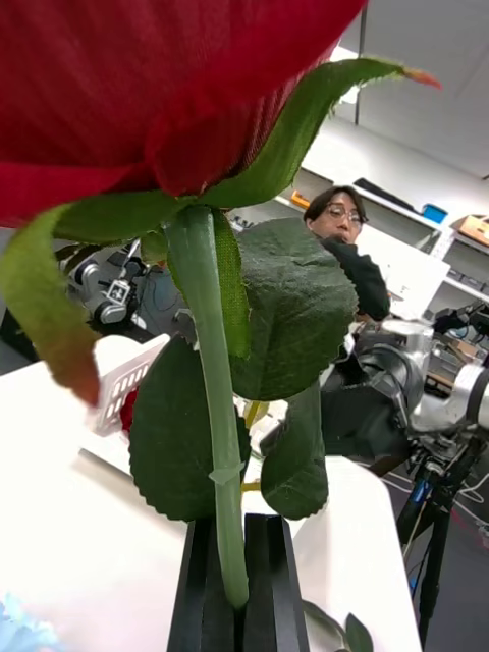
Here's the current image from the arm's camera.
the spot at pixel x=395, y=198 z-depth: 459.8 cm
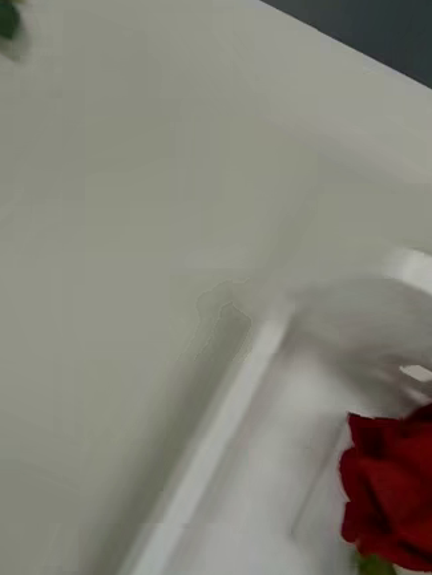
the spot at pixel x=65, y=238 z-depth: 32.3 cm
